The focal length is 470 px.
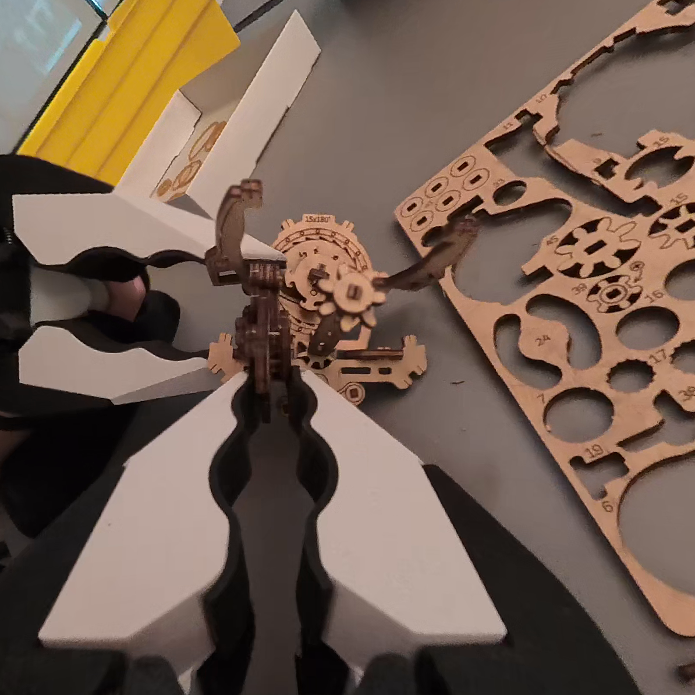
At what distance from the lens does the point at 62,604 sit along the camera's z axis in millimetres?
57

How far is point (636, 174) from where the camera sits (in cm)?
17.2

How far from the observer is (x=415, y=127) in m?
0.26

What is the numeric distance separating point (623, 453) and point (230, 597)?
0.10 m

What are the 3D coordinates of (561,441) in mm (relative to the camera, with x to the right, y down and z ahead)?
(54, 27, 131)

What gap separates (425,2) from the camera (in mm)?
333

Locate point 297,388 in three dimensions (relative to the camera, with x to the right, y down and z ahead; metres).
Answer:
(-0.014, 0.012, 0.120)

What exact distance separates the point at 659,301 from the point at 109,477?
0.469 feet

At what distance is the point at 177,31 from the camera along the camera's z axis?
49.4 cm

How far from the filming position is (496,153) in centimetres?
21.5

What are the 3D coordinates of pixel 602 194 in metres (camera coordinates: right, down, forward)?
(0.078, -0.046, 0.175)

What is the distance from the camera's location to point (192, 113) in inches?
19.94

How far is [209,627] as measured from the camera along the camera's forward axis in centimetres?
6.3

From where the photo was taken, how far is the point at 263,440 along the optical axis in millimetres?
197
